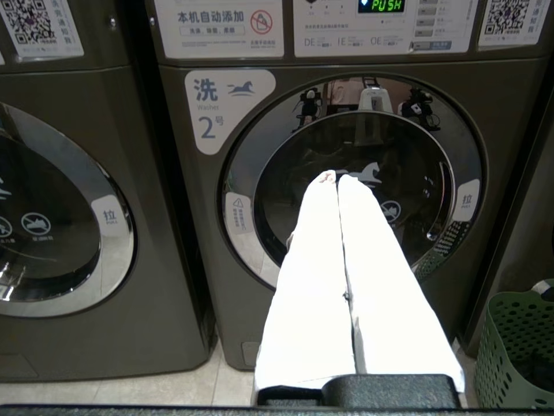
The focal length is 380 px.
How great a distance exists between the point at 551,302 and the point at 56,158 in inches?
44.52

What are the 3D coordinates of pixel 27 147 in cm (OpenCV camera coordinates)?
(-44.4, -10.8, 70.9)

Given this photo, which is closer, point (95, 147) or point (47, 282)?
point (95, 147)

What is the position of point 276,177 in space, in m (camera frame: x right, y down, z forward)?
(0.001, -0.060, 0.734)

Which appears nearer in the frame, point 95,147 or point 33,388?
point 95,147

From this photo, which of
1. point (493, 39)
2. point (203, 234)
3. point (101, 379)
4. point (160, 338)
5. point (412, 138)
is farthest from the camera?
point (101, 379)

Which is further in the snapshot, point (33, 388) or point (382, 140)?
point (33, 388)

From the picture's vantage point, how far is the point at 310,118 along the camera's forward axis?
0.66 meters

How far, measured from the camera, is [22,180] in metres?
0.75

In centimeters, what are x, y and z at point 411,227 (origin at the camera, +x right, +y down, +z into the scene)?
(29.4, 4.3, 80.6)

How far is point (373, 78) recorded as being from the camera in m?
0.62

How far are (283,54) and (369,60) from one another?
137 mm

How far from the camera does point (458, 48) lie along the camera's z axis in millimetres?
589

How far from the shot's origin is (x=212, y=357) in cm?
114.5

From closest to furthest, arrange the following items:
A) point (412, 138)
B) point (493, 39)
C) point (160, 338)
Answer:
point (493, 39)
point (412, 138)
point (160, 338)

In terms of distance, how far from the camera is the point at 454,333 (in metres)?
1.03

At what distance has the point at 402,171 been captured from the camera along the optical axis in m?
0.73

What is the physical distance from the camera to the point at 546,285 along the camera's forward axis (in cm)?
85.3

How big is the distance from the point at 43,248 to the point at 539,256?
110.4 cm

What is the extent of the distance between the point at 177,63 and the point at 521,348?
3.537ft

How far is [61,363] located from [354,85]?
1046mm

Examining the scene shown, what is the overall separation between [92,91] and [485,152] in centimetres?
71.2

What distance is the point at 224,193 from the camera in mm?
753
